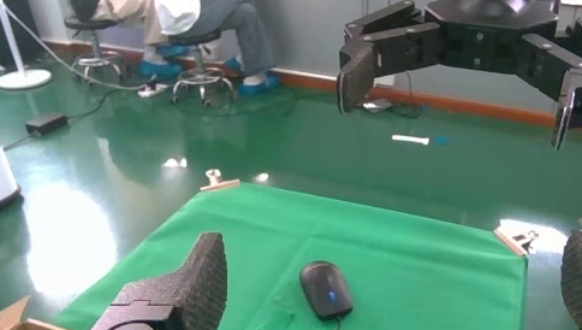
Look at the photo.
1. Would the surface at [45, 183] be more than 3 meters from the camera in this shot? (yes/no)
no
2. I want the one farther from the camera, the surface at [217, 131] or the mouse at pixel [327, 289]. Use a full sentence.
From the camera's viewpoint, the farther of the surface at [217, 131] and the mouse at pixel [327, 289] is the surface at [217, 131].
3. Okay, the surface at [30, 51] versus the surface at [146, 213]: which one's closer to the camera? Use a full sentence.
Looking at the surface at [30, 51] and the surface at [146, 213], the camera sits closer to the surface at [146, 213].
4. What's the depth of the surface at [504, 106] in this frame (metres)? Round it. Use a full sentence.
As far as I can tell, the surface at [504, 106] is 2.9 meters from the camera.
5. Which is the far one, the surface at [440, 83] or the surface at [43, 217]? Use a full sentence.
Of the pair the surface at [440, 83] and the surface at [43, 217], the one farther out is the surface at [440, 83].
